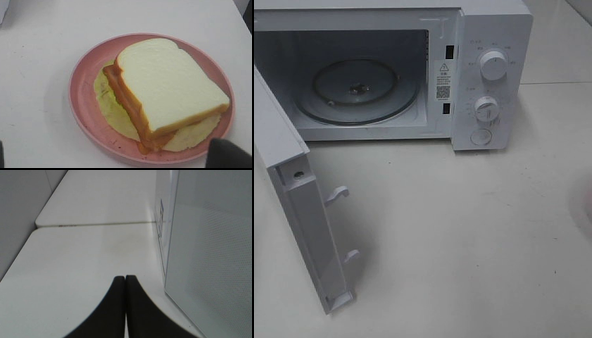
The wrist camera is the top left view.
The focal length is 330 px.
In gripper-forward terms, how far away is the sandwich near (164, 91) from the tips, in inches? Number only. 9.9
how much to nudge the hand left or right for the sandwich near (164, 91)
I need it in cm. right by 7.6
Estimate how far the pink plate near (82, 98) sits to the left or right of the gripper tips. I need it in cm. left by 2.4
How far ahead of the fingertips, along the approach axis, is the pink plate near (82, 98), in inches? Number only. 11.3
